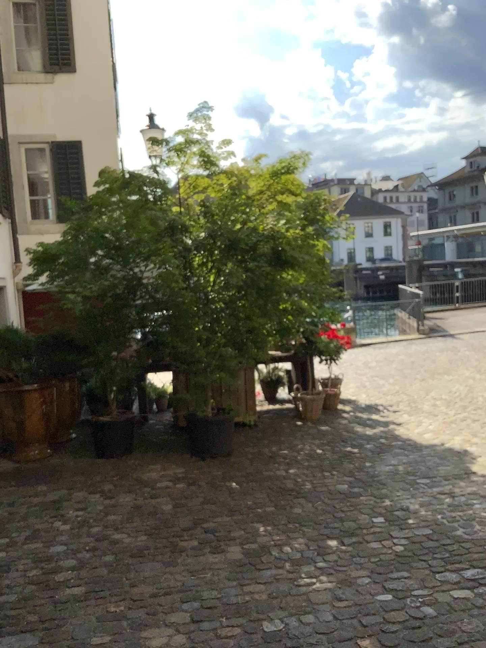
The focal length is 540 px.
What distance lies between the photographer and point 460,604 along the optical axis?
2506 millimetres

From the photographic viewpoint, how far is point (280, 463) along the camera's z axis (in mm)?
4797

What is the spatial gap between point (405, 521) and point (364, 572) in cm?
73

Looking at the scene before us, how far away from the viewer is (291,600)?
261 centimetres

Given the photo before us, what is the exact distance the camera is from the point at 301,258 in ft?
16.3

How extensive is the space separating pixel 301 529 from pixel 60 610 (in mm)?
1486

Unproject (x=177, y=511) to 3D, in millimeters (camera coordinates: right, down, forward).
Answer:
(-467, 1323, 3797)

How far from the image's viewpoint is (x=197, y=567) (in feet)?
9.77

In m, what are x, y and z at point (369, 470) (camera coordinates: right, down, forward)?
(1.03, 1.22, 4.47)

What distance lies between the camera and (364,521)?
3.49m

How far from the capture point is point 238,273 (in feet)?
15.6

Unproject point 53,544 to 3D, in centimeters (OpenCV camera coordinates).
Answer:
(-118, 137, 334)

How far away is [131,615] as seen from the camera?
2.54 meters

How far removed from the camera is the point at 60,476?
479cm
